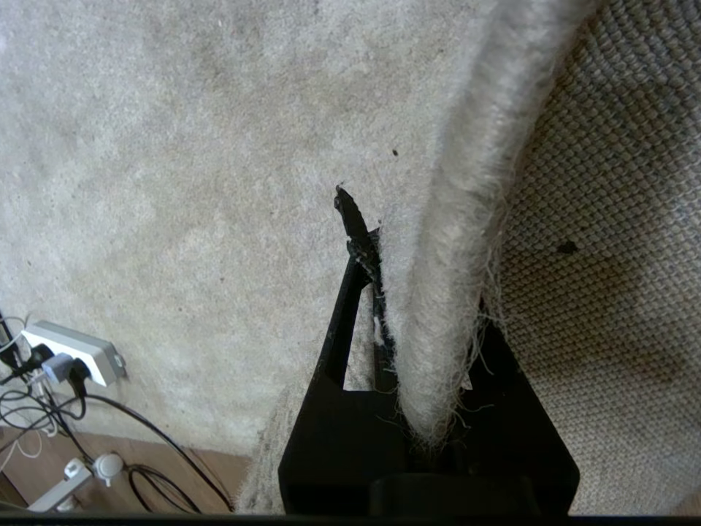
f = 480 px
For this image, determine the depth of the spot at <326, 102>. 30.2 cm
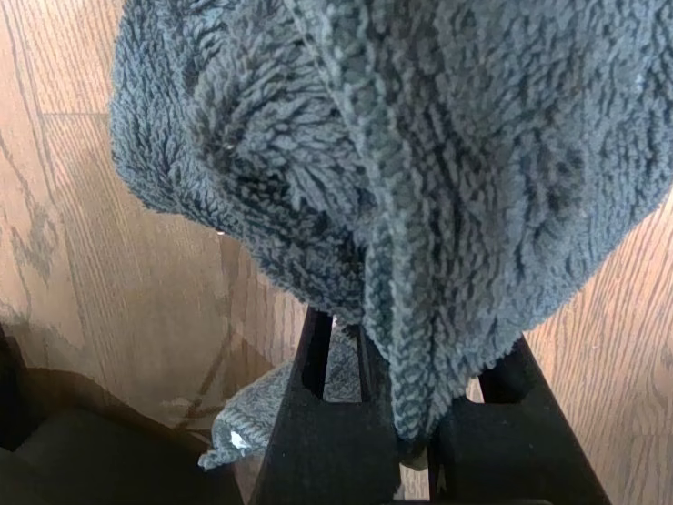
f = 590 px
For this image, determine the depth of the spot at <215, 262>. 48.5 cm
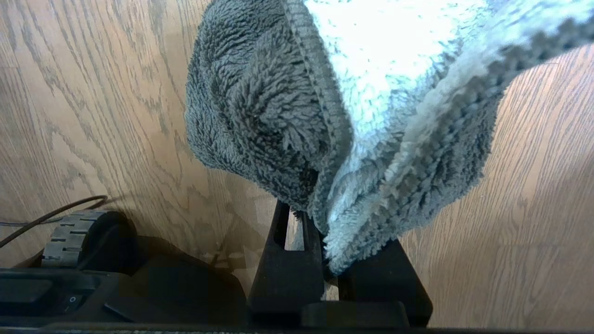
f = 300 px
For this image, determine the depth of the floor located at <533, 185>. 48.7 cm
